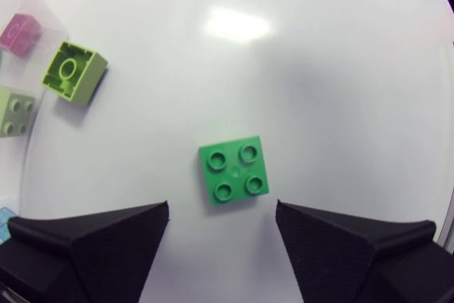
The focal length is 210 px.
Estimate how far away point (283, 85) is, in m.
0.13
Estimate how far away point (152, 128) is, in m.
0.12
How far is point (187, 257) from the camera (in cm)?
12.6
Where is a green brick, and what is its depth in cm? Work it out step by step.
Position in the image: (233, 164)
Edge pixels: (204, 176), (264, 164)
Size in the image = sqrt((264 - 204)^2 + (176 - 164)^2) = 61 px
True size ≈ 3.1 cm
Distance from the camera = focal length * true size / size in the image = 210 * 3.1 / 61 = 10.7 cm
